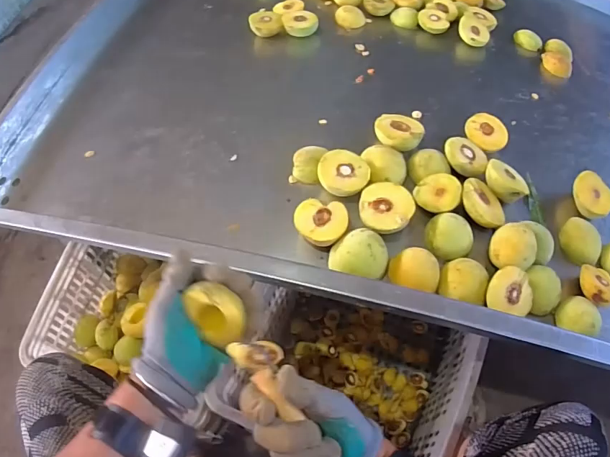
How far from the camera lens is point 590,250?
0.495 meters

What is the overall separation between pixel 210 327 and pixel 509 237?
35.3 cm

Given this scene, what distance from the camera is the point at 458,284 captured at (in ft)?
1.559

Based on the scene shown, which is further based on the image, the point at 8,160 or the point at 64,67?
the point at 64,67

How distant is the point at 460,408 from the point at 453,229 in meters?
0.240

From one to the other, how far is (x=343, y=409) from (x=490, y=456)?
0.617 feet

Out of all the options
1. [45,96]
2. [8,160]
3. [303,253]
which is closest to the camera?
[303,253]

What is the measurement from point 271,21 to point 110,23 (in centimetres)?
42.9

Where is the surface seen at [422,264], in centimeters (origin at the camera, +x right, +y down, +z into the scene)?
(13.5, 3.7, 49.2)

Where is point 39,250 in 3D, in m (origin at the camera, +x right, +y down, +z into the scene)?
(-0.721, 0.039, 1.059)

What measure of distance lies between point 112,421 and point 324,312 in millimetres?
601

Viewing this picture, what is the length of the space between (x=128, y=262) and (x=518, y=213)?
704 millimetres

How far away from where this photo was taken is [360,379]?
2.605 feet

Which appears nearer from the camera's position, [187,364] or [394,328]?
[187,364]

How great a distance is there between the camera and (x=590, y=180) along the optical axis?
0.539m

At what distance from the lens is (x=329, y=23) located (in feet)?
2.710

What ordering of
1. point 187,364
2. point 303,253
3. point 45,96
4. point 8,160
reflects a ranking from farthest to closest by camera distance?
point 45,96
point 8,160
point 303,253
point 187,364

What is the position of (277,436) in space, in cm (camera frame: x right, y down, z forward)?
(-1.9, 16.5, 32.5)

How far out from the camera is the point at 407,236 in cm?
56.1

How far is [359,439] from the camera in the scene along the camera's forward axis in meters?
0.347

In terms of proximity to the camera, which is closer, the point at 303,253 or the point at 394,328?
the point at 303,253

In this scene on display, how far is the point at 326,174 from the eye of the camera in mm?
563

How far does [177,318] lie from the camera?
1.233 ft
